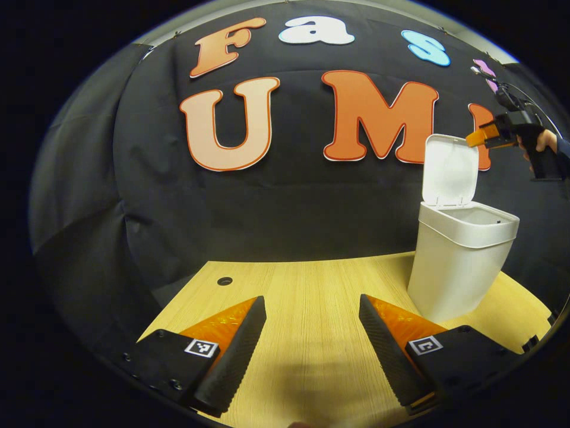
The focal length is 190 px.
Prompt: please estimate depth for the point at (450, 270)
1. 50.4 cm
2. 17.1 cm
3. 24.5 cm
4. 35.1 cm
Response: 3. 24.5 cm

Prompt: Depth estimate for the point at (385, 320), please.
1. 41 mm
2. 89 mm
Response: 2. 89 mm

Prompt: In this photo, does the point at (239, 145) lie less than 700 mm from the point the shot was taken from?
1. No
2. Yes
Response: 2. Yes

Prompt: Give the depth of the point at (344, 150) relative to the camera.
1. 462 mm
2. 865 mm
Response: 1. 462 mm

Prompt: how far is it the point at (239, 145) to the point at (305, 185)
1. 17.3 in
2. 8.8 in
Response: 2. 8.8 in

